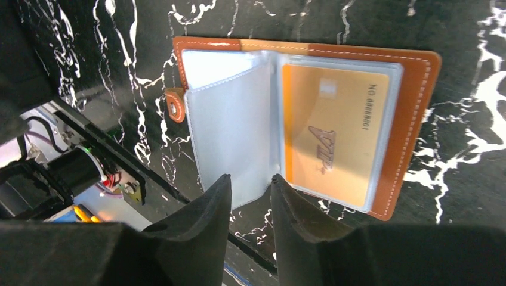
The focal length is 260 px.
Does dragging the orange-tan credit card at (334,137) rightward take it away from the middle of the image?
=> yes
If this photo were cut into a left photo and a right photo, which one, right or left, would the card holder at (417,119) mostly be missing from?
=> left
